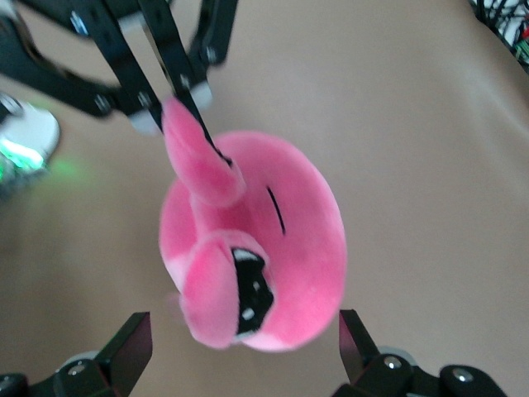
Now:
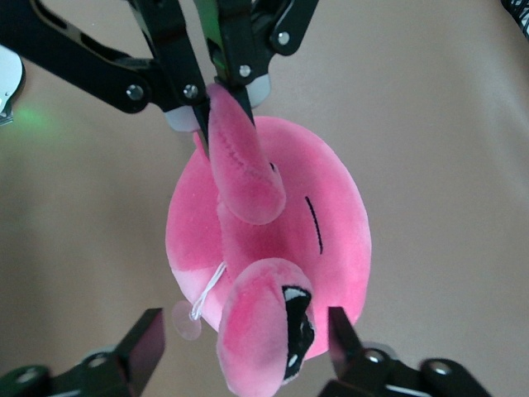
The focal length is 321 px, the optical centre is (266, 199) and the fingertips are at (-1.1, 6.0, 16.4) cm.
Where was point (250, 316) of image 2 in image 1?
[201, 268]
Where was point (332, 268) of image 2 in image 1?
[297, 248]
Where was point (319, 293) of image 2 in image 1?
[285, 269]
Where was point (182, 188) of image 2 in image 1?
[169, 194]
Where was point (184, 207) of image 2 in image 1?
[170, 207]
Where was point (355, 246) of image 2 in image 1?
[322, 230]
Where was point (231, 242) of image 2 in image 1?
[201, 225]
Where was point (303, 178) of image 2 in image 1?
[265, 172]
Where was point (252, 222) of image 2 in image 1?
[213, 204]
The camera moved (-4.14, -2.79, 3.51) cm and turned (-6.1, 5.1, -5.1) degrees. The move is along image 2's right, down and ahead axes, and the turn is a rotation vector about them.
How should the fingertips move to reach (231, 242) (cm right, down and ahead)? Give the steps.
In image 1: (201, 225)
Lens distortion: small
Corrected for the turn = (201, 225) rotated by (6.1, -5.1, 5.1) degrees = (170, 184)
Parallax in x = 170 - 231 = -61 px
Pixels from centre = 170 - 266 = -96 px
Depth = (focal length * move right - pixels from centre * move ahead) / parallax = (321 * (-4.14) - (-96) * 3.51) / (-61) = (-1328.94 - (-336.96)) / (-61) = -991.98 / (-61) = 16.3 cm
Right of the camera = (x - centre x) * depth / focal length = (231 - 266) * 16.3 / 321 = -1.8 cm
Down from the camera = (y - centre y) * depth / focal length = (242 - 199) * 16.3 / 321 = 2.2 cm
From the fingertips = (right, down, depth) - fingertips = (-1.8, 2.2, 16.3) - (-1.1, 6.0, 16.4) = (-0.7, -3.8, -0.1) cm
Is that point where the fingertips would close? no
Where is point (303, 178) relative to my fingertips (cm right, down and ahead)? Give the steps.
In image 1: (265, 172)
Lens distortion: small
Corrected for the turn = (265, 172) rotated by (6.1, -5.1, 5.1) degrees = (240, 136)
Parallax in x = 240 - 303 = -63 px
Pixels from centre = 240 - 266 = -26 px
Depth = (focal length * move right - pixels from centre * move ahead) / parallax = (321 * (-4.14) - (-26) * 3.51) / (-63) = (-1328.94 - (-91.26)) / (-63) = -1237.68 / (-63) = 19.6 cm
Right of the camera = (x - centre x) * depth / focal length = (303 - 266) * 19.6 / 321 = 2.3 cm
Down from the camera = (y - centre y) * depth / focal length = (178 - 199) * 19.6 / 321 = -1.3 cm
From the fingertips = (right, down, depth) - fingertips = (2.3, -1.3, 19.6) - (-1.1, 6.0, 16.4) = (3.4, -7.3, 3.2) cm
Is that point where the fingertips would close? no
